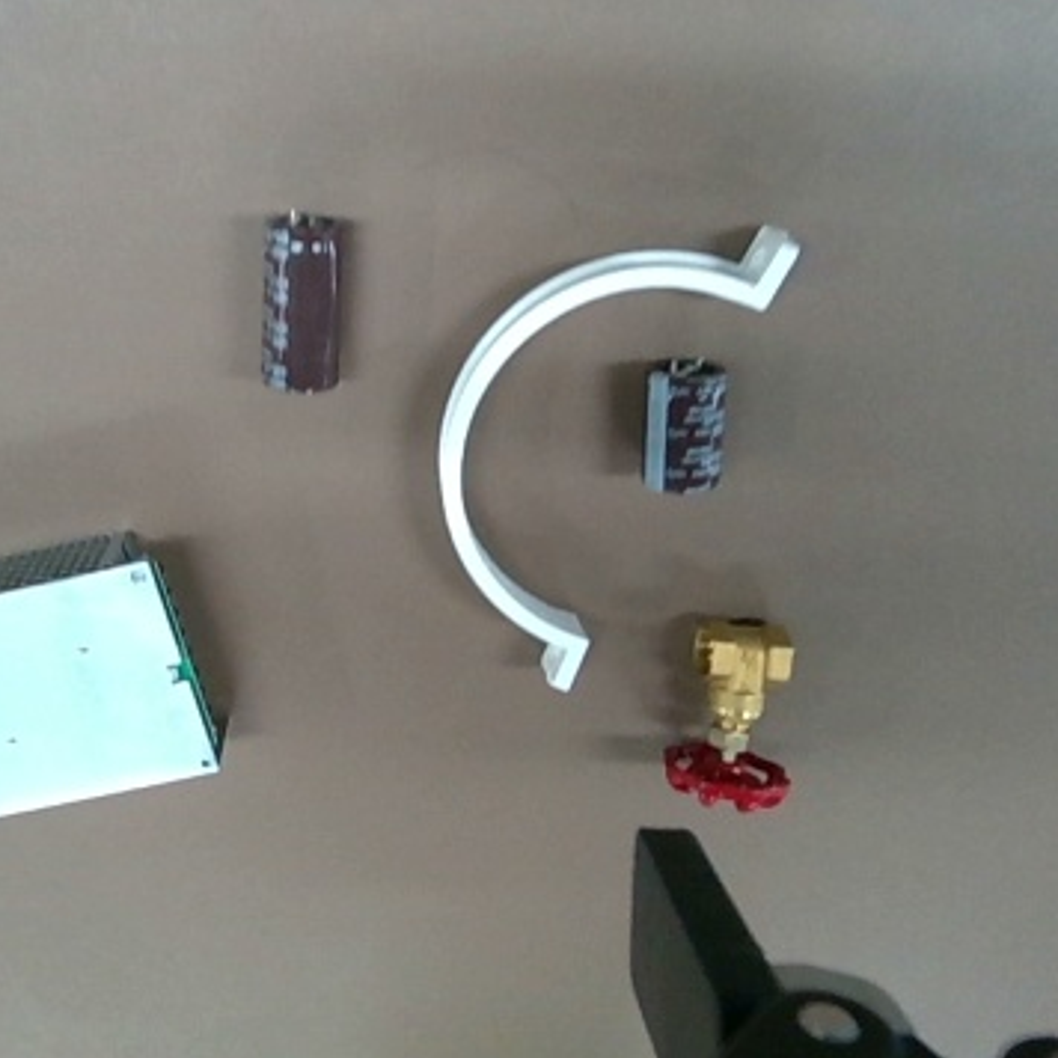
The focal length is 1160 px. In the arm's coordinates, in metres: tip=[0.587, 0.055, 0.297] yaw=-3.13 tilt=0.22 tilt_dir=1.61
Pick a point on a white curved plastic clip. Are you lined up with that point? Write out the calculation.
White curved plastic clip: at (750, 280)
Going straight down, the gripper lands at: (330, 391)
Offset right in the image ≈ 0.153 m
Offset up in the image ≈ 0.037 m
Image right, in the arm's axes = (cos(yaw), sin(yaw)) = (cos(-3.13), sin(-3.13)) = (-1.000, -0.012)
Image up, in the arm's axes = (-sin(yaw), cos(yaw)) = (0.012, -1.000)
Move = offset right × image right + offset up × image up = 0.153 × (-1.000, -0.012) + 0.037 × (0.012, -1.000) = (-0.153, -0.039) m
Target = tip + move = (0.587, 0.055) + (-0.153, -0.039) = (0.434, 0.016) m
Length of the move = √((-0.153)² + (-0.039)²) = 0.158 m
Lined up (within 0.02 m)? 0.158 ≥ 0.02, so no
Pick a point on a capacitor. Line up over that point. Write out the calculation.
Capacitor: at (301, 242)
Going straight down, the gripper lands at: (330, 391)
Offset right in the image ≈ -0.009 m
Offset up in the image ≈ 0.056 m
Image right, in the arm's axes = (cos(yaw), sin(yaw)) = (cos(-3.13), sin(-3.13)) = (-1.000, -0.012)
Image up, in the arm's axes = (-sin(yaw), cos(yaw)) = (0.012, -1.000)
Move = offset right × image right + offset up × image up = -0.009 × (-1.000, -0.012) + 0.056 × (0.012, -1.000) = (0.010, -0.056) m
Target = tip + move = (0.587, 0.055) + (0.010, -0.056) = (0.597, -0.001) m
Length of the move = √(0.010² + (-0.056)²) = 0.057 m
Lined up before moving (within 0.02 m)? 0.057 ≥ 0.02, so no
